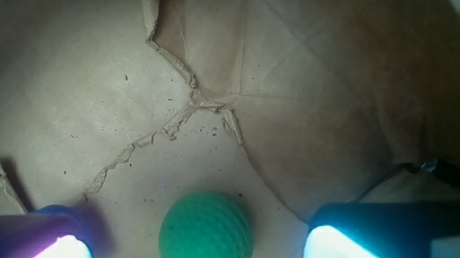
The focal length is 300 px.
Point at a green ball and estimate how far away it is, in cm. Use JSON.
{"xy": [207, 240], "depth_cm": 11.3}
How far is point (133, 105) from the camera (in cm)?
15.0
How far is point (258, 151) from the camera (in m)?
0.144
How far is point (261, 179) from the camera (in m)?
0.143
